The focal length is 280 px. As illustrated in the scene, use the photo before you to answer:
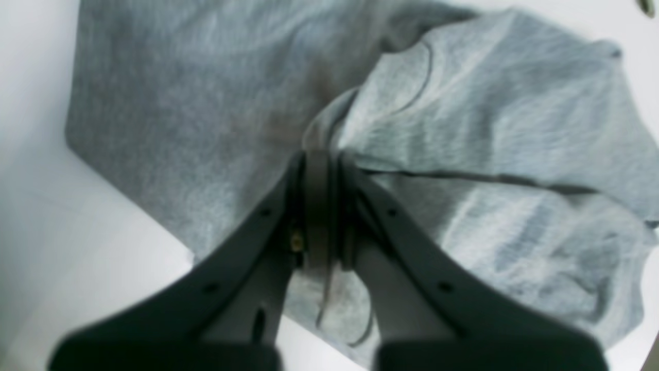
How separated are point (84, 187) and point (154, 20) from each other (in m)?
0.123

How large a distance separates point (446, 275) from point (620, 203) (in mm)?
286

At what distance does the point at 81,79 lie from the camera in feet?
0.615

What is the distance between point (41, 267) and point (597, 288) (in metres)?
0.425

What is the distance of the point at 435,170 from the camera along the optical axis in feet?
0.684

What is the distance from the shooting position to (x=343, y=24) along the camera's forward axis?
0.212m

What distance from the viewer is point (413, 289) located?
59 millimetres

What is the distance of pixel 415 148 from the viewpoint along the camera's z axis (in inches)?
8.03

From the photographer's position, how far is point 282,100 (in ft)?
0.671

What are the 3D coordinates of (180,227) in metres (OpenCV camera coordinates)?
(-0.105, 0.029, 0.198)

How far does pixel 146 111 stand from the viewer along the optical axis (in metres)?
0.192

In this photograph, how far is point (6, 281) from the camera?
186mm

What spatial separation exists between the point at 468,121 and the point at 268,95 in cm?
14.6

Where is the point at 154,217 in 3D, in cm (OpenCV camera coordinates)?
(-12.3, 2.2, 19.7)

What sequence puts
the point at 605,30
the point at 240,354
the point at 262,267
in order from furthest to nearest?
the point at 605,30 > the point at 262,267 > the point at 240,354

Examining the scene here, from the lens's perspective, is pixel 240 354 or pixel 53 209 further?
pixel 53 209

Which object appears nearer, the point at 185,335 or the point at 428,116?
the point at 185,335
